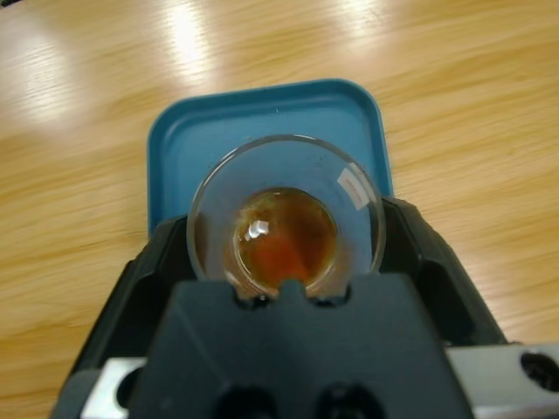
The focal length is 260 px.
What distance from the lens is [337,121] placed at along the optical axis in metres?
0.193

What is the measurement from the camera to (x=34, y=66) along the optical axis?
229 millimetres

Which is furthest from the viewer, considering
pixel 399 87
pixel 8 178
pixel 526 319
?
pixel 8 178

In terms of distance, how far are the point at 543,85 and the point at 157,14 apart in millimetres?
318

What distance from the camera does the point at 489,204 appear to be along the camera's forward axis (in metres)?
0.178

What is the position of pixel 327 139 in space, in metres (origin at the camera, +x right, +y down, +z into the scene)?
(0.031, -0.065, 0.192)

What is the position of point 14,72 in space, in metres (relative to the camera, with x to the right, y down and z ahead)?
(-0.256, -0.146, 0.231)

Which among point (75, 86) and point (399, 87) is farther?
point (75, 86)

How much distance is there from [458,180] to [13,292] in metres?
0.350

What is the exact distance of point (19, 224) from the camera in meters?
0.208

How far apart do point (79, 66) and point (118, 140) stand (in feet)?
0.282

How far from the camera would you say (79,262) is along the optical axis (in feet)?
0.651

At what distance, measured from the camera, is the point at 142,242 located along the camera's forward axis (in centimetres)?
19.5

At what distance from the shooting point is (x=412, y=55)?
0.198m

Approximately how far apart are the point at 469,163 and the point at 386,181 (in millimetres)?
63

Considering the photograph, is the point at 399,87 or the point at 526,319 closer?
the point at 526,319

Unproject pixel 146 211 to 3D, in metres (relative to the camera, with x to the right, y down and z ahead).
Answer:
(-0.107, -0.011, 0.199)

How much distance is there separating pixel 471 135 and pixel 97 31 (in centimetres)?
32.6

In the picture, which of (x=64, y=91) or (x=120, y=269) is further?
(x=64, y=91)

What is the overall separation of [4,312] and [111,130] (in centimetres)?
17.0

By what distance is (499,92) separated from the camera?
0.188 m

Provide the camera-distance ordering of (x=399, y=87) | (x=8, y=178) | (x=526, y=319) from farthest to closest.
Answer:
(x=8, y=178) → (x=399, y=87) → (x=526, y=319)

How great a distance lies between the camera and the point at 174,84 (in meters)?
0.213
